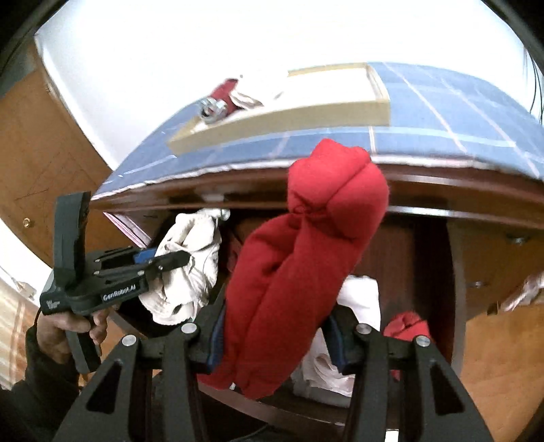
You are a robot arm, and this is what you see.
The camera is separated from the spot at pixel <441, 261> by 7.6 inches.
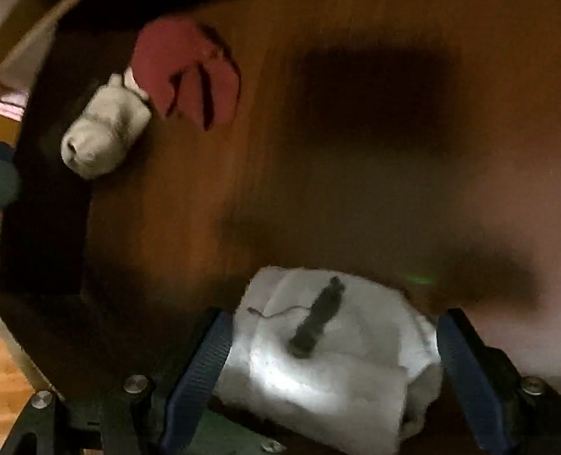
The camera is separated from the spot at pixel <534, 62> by 4.3 inches.
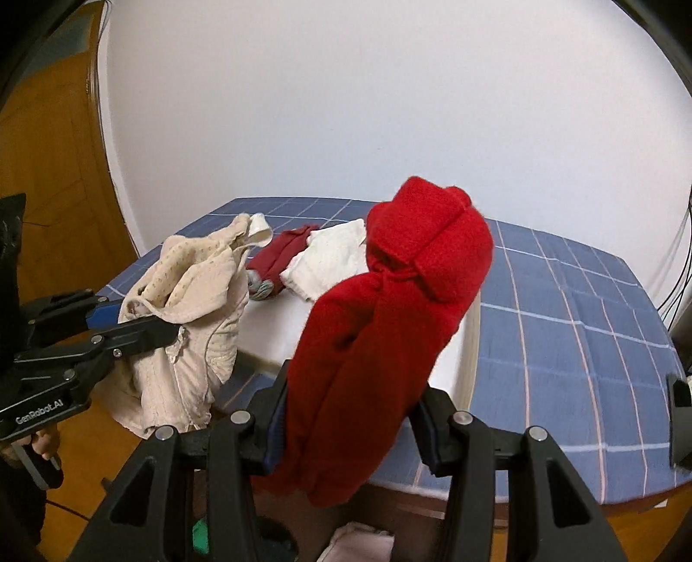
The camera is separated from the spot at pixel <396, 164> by 19.7 inches.
